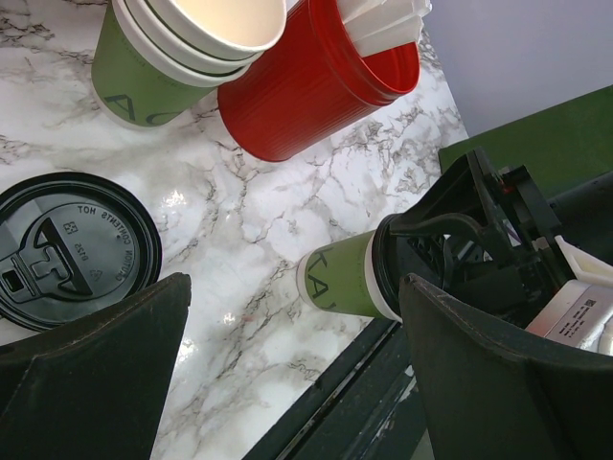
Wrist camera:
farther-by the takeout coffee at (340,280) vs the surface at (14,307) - 123 millimeters.
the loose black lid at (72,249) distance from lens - 217 millimeters.
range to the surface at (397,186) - 538 millimeters.
